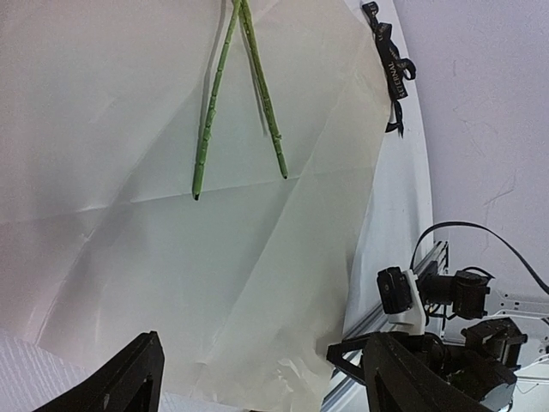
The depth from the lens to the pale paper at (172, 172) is 19.3 cm.
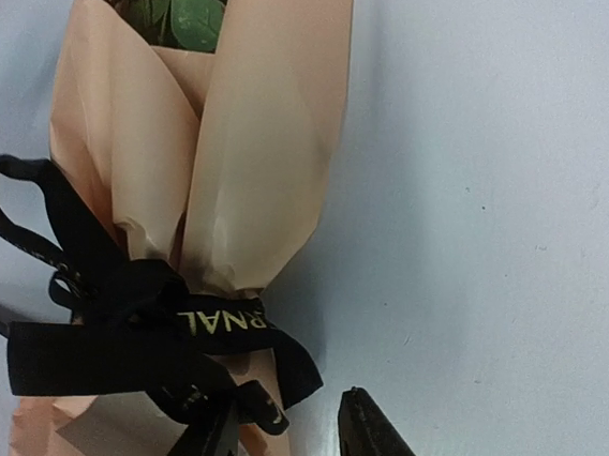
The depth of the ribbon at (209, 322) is 12.4 cm.
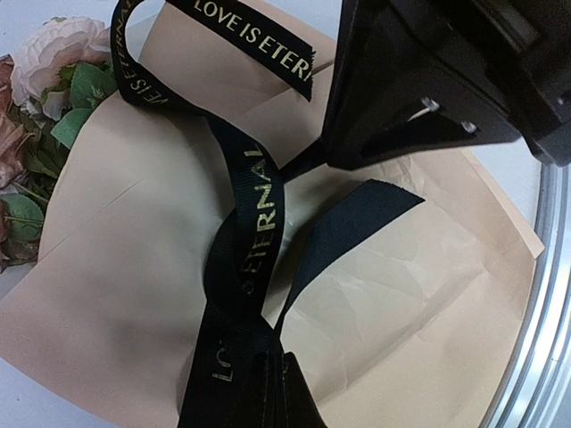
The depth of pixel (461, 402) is 13.0 cm.
